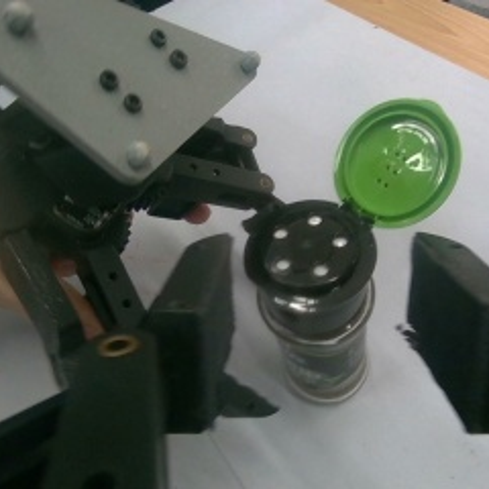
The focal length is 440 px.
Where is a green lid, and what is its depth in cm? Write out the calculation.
Pixel: (398, 159)
Edge pixels: (363, 212), (439, 104)
Span in the image = √((439 − 363)² + (212 − 104)²) = 132 px
Real span ≈ 4.0 cm
Depth = focal length × real span ÷ span in the image = 440 × 4.0 ÷ 132 = 13.3 cm
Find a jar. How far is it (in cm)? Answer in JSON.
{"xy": [318, 327], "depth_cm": 14.1}
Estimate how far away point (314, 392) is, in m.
0.200
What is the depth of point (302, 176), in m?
0.295
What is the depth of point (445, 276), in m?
0.084
